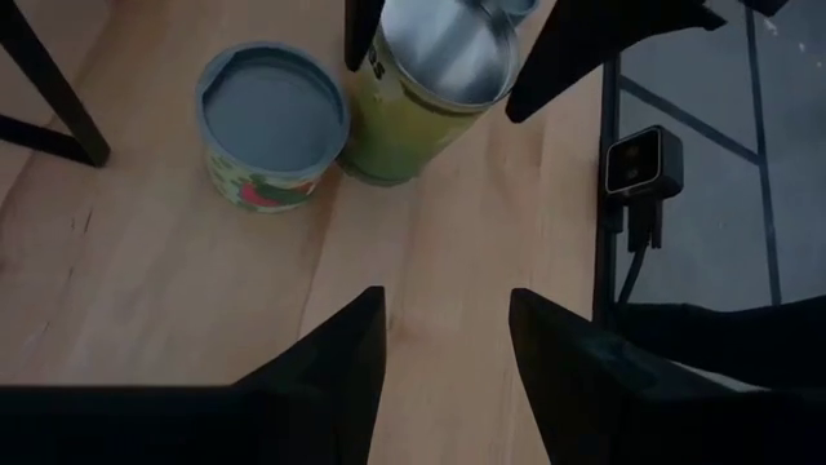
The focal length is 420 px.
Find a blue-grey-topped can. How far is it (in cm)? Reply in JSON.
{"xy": [274, 115], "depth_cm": 18.6}
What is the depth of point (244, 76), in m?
0.183
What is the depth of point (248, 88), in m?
0.183
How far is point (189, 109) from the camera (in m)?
0.221
